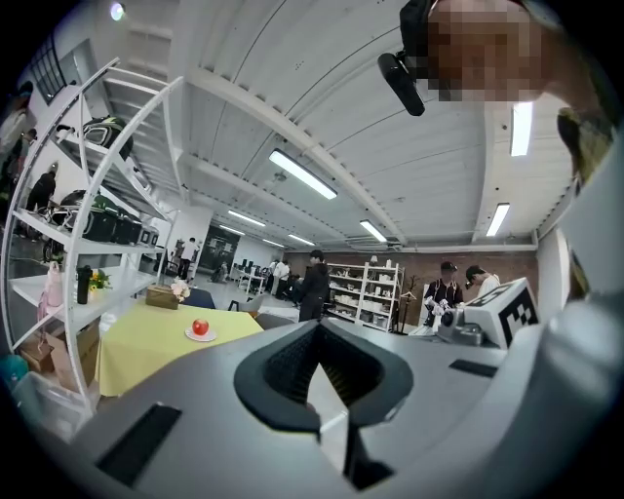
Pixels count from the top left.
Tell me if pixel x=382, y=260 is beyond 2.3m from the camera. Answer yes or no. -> yes
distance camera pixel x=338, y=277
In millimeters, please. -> Somewhere near 5097mm.
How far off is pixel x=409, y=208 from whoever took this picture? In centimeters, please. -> It's roughly 269.5cm from the lens.
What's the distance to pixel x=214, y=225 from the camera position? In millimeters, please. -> 5431mm.
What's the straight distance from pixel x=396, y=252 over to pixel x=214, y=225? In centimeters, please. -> About 692.6cm apart.
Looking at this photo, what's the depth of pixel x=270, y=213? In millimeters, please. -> It's roughly 4616mm from the lens.
